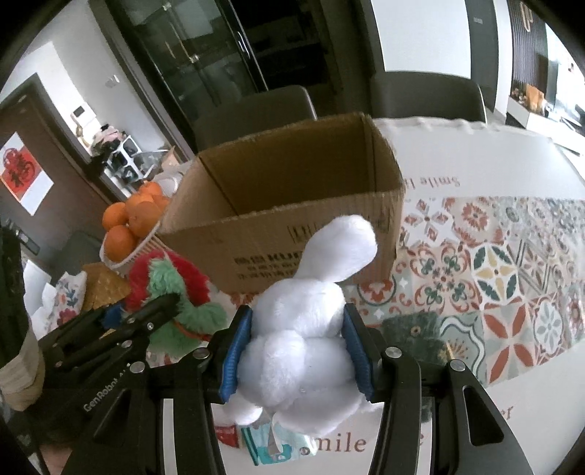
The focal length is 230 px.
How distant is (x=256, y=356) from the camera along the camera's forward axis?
3.15 inches

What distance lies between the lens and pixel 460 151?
353mm

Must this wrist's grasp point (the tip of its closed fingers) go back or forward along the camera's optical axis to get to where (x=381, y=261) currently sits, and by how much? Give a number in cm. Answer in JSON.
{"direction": "forward", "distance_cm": 9.0}

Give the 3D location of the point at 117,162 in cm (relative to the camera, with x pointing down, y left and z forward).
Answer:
(-72.1, 143.2, 128.4)

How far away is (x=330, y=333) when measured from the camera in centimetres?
10.0

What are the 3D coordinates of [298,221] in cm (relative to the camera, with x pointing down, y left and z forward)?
(-2.3, -0.2, 17.4)

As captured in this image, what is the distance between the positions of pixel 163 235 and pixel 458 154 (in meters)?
0.531

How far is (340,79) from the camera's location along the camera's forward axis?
1166mm

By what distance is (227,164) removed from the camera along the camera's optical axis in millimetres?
289

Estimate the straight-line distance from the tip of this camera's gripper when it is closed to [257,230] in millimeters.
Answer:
84

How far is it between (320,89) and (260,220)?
1566 millimetres

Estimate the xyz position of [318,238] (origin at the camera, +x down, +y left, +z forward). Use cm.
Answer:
(-0.7, -1.1, 11.5)

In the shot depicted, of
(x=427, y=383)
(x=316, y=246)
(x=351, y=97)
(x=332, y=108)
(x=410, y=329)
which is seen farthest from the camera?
(x=332, y=108)

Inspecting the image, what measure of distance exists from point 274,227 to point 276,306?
0.091 m

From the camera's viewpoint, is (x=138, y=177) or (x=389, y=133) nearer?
(x=389, y=133)

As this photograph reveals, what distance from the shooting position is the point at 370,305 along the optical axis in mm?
259

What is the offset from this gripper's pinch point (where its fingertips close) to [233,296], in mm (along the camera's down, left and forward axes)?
(30, 93, 190)

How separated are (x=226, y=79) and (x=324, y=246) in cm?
157.1

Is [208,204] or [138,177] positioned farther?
[138,177]

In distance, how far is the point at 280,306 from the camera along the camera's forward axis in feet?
0.335

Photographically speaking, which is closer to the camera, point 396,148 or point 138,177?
point 396,148

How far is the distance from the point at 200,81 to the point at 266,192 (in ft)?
4.733

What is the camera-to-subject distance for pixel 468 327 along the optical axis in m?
0.202

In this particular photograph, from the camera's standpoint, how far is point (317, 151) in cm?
27.1

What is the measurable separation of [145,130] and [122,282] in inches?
62.61

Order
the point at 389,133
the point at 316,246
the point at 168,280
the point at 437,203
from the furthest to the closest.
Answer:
the point at 389,133
the point at 437,203
the point at 168,280
the point at 316,246

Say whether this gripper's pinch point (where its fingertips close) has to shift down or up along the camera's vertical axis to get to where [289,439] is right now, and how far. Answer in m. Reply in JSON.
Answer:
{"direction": "down", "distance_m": 0.158}
